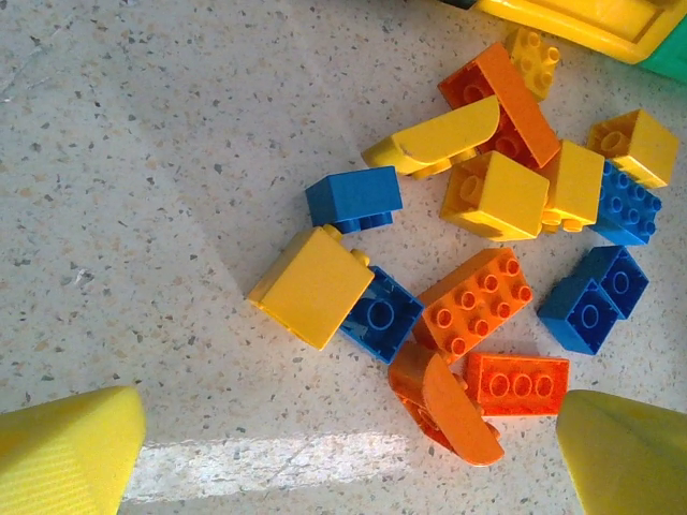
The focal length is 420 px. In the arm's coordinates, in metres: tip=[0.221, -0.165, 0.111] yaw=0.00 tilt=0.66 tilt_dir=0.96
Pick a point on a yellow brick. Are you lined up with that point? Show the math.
Yellow brick: at (308, 290)
Spot straight below the gripper: (257, 344)
Gap right in the picture: about 0.013 m
Gap up in the picture: about 0.025 m
Picture right, in the arm's axes = (cos(yaw), sin(yaw)) = (cos(0.00), sin(0.00)) = (1.000, 0.000)
Picture up, in the arm's axes = (-sin(yaw), cos(yaw)) = (0.000, 1.000)
Move = gap right * picture right + gap up * picture up = 0.013 * (1.000, 0.000) + 0.025 * (0.000, 1.000) = (0.013, 0.025) m
Goal = tip + move = (0.221, -0.165) + (0.013, 0.025) = (0.234, -0.140) m
Length of the move = sqrt(0.013^2 + 0.025^2) = 0.028 m
Lined up (within 0.02 m)? 0.028 >= 0.02, so no
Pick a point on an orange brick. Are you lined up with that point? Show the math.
Orange brick: at (485, 290)
Spot straight below the gripper: (257, 344)
Gap right in the picture: about 0.107 m
Gap up in the picture: about 0.024 m
Picture right, in the arm's axes = (cos(yaw), sin(yaw)) = (cos(0.00), sin(0.00)) = (1.000, 0.000)
Picture up, in the arm's axes = (-sin(yaw), cos(yaw)) = (0.000, 1.000)
Move = gap right * picture right + gap up * picture up = 0.107 * (1.000, 0.000) + 0.024 * (0.000, 1.000) = (0.107, 0.024) m
Goal = tip + move = (0.221, -0.165) + (0.107, 0.024) = (0.328, -0.141) m
Length of the move = sqrt(0.107^2 + 0.024^2) = 0.110 m
Lined up (within 0.02 m)? 0.110 >= 0.02, so no
